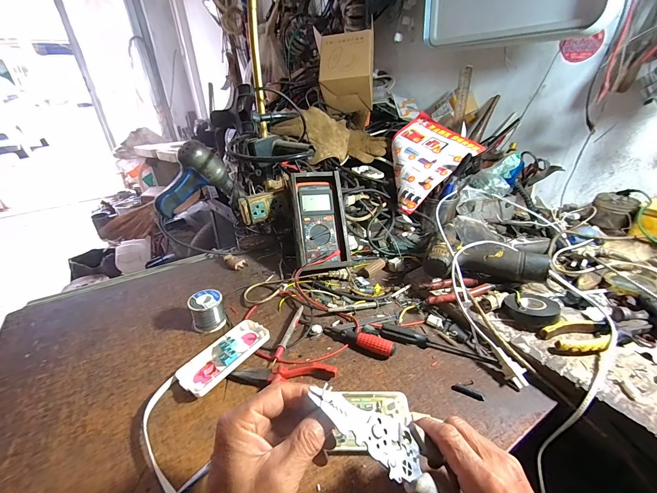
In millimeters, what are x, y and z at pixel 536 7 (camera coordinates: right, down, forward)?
(482, -553, 696)

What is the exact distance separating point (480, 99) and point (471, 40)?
170mm

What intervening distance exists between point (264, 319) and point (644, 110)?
37.86 inches

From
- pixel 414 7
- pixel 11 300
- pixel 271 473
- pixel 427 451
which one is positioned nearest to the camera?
pixel 271 473

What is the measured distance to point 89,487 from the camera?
0.304m

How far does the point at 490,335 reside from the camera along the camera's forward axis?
0.446 metres

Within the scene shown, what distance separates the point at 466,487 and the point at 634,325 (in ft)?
1.353

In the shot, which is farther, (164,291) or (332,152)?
(332,152)

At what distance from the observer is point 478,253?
53.0 centimetres

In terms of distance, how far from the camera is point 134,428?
35.4 centimetres

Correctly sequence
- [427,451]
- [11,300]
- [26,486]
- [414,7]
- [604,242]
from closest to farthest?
[427,451]
[26,486]
[604,242]
[414,7]
[11,300]

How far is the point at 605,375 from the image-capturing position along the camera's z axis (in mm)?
388

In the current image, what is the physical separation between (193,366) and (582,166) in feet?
3.319

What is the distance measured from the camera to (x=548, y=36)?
70.0 centimetres

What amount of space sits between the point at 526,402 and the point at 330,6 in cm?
135.9

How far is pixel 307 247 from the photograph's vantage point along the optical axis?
614 mm

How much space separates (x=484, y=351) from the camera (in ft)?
1.507

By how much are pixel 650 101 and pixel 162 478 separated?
3.733 feet

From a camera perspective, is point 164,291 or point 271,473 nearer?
point 271,473

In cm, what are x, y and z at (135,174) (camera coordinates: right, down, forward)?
(-145.0, -54.1, 226.3)

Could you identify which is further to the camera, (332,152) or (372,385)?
(332,152)

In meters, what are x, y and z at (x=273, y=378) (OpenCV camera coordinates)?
(-0.073, 0.175, 0.398)

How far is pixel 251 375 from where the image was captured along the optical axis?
0.405 m
